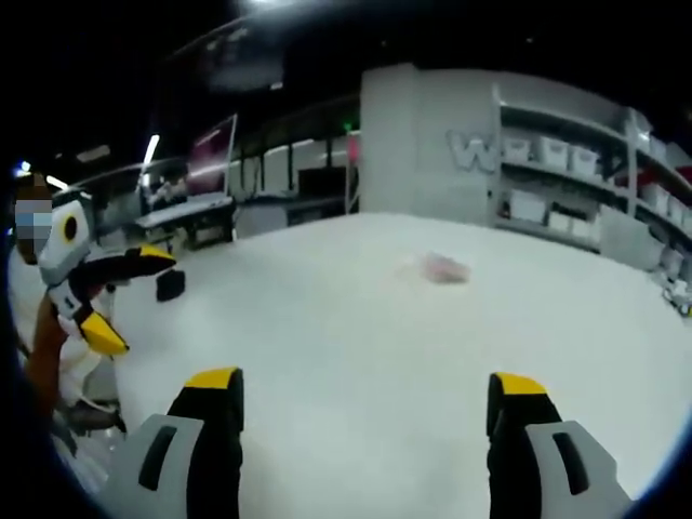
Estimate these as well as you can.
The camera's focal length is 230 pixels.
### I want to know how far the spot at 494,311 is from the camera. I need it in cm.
about 23.5cm

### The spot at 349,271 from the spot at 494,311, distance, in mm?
about 214mm

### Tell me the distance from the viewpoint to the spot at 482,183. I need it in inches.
about 67.0in

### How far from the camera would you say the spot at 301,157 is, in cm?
about 287.2cm

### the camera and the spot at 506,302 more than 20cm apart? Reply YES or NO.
YES

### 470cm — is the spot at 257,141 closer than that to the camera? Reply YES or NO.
YES

